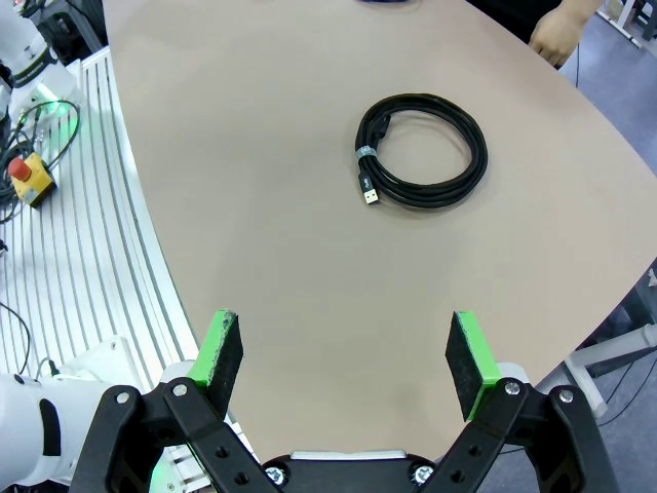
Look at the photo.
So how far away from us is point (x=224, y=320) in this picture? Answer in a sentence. The scene depth at point (x=224, y=320) is 13.0 centimetres.
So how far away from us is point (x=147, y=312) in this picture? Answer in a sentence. The scene depth at point (x=147, y=312) is 48.8 centimetres.
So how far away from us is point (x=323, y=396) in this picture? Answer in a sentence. The scene depth at point (x=323, y=396) is 30.3 centimetres.
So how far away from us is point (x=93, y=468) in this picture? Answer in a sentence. The scene depth at point (x=93, y=468) is 6.4 centimetres.
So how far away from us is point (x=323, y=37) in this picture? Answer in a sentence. The scene depth at point (x=323, y=37) is 47.8 centimetres.
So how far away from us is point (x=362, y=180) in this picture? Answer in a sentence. The scene depth at point (x=362, y=180) is 36.9 centimetres.
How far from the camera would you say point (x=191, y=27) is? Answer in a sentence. Along the camera's viewing axis, point (x=191, y=27) is 52.3 centimetres out.
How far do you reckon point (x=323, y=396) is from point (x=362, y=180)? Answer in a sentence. The 3D distance between point (x=323, y=396) and point (x=362, y=180) comes to 21.2 centimetres.
